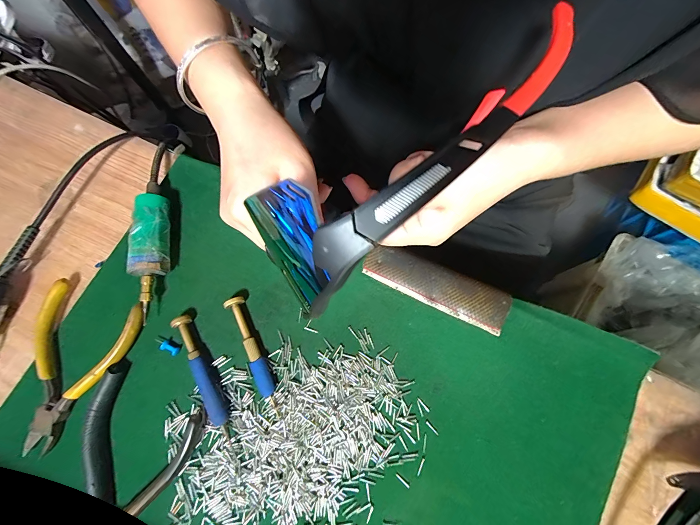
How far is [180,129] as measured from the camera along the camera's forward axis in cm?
108.9

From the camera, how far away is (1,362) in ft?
0.844

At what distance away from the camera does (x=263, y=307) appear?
253 millimetres

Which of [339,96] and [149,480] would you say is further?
[339,96]

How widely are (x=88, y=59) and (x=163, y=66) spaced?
0.739ft

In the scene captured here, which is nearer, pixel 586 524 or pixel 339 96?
pixel 586 524

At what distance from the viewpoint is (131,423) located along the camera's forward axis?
0.769 feet

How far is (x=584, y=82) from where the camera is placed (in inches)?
7.58

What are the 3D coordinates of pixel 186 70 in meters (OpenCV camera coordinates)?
(-0.106, -0.124, 0.199)

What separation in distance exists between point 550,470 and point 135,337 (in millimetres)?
326

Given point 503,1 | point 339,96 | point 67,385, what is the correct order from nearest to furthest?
point 503,1, point 67,385, point 339,96

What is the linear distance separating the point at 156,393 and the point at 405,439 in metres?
0.195

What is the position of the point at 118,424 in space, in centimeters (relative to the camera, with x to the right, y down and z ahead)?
(-17.7, 12.4, 23.5)

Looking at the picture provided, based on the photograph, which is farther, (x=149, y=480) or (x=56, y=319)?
(x=56, y=319)

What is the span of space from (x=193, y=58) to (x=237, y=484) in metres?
0.290

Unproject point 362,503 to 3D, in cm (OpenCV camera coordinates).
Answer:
(0.9, 17.0, 21.6)

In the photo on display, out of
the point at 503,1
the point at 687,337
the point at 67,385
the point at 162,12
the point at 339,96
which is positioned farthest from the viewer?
the point at 687,337

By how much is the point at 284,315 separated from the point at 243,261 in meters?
0.060

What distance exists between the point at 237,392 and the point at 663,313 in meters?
0.981

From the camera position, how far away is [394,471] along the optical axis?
22.1cm

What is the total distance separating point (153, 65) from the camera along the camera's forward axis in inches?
44.63

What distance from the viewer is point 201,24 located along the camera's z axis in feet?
0.640

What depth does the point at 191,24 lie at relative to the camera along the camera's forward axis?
198mm
